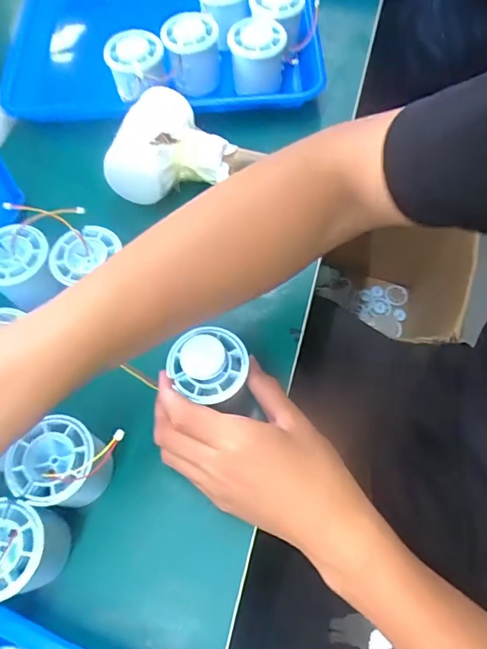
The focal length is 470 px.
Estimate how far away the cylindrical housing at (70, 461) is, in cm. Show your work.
Opposite edges: (0, 461), (113, 461)
True size: about 7.6 cm
Apparent size = 113 - 0 = 113 px
Distance = focal length * true size / apparent size = 470 * 7.6 / 113 = 31.6 cm
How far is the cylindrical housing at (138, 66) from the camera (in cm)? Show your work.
Opposite edges: (113, 35), (139, 97)
True size: about 6.8 cm
Apparent size = sqrt((139 - 113)^2 + (97 - 35)^2) = 67 px
Distance = focal length * true size / apparent size = 470 * 6.8 / 67 = 47.7 cm
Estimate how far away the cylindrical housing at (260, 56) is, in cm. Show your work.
Opposite edges: (257, 17), (257, 95)
True size: about 7.9 cm
Apparent size = 95 - 17 = 78 px
Distance = focal length * true size / apparent size = 470 * 7.9 / 78 = 47.6 cm
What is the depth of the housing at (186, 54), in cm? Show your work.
Opposite edges: (189, 11), (190, 98)
True size: about 8.9 cm
Apparent size = sqrt((190 - 189)^2 + (98 - 11)^2) = 87 px
Distance = focal length * true size / apparent size = 470 * 8.9 / 87 = 48.1 cm
